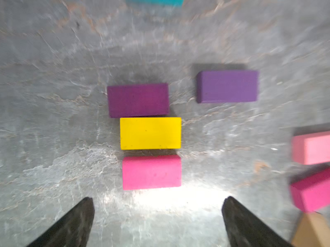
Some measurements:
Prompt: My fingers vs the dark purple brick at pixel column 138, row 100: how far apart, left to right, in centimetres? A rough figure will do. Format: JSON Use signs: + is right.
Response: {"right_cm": -2}

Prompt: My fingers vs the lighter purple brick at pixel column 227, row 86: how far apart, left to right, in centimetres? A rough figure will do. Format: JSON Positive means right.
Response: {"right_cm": 7}

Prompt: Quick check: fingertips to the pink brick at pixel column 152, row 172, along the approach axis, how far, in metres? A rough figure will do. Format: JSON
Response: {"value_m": 0.04}

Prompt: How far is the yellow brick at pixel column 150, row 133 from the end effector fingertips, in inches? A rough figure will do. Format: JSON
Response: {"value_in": 2}

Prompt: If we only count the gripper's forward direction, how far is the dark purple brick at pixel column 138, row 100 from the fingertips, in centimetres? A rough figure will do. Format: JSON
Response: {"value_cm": 7}

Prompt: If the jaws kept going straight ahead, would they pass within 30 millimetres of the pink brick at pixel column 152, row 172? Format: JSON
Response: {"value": true}

